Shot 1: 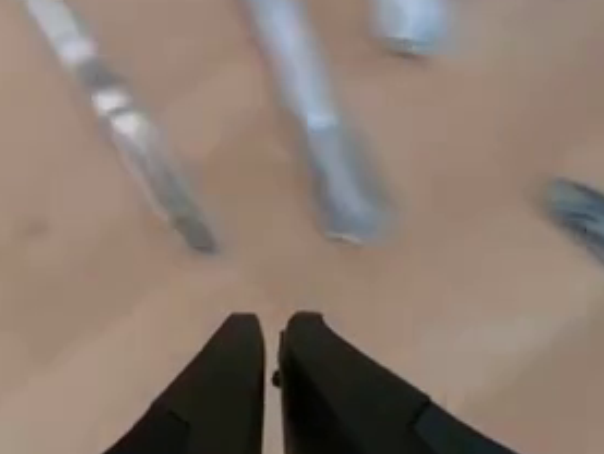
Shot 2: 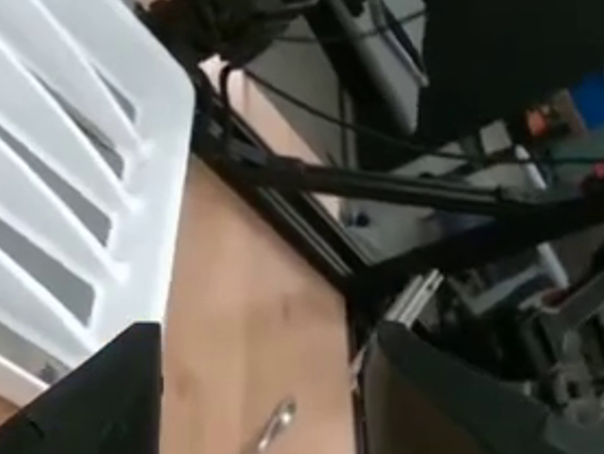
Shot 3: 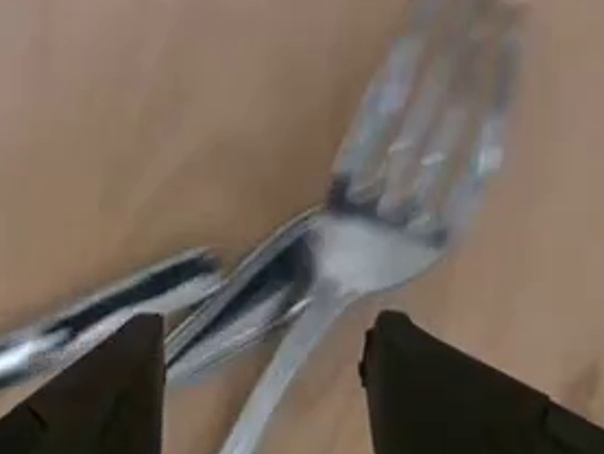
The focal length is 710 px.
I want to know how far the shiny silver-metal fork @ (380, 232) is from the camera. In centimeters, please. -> 16 cm
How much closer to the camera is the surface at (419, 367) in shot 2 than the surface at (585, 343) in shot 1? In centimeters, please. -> 16 cm
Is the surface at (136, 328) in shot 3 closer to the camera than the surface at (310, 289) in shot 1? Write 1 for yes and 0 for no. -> 1
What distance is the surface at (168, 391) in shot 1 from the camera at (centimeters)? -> 8 cm
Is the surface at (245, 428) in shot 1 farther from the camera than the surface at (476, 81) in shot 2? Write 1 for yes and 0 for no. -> 0
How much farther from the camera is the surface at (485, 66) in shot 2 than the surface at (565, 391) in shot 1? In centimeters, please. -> 290 cm
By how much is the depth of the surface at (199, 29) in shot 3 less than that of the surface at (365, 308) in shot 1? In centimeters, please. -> 10 cm
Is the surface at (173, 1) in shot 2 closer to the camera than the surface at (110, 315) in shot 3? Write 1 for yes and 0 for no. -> 0
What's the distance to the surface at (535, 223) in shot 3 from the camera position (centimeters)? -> 17 cm
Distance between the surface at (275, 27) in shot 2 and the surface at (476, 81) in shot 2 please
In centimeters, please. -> 281 cm
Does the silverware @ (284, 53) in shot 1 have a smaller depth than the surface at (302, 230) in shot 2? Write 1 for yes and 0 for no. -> 1
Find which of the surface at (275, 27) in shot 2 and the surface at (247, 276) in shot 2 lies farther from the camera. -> The surface at (247, 276) in shot 2
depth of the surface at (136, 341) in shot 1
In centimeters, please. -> 22 cm
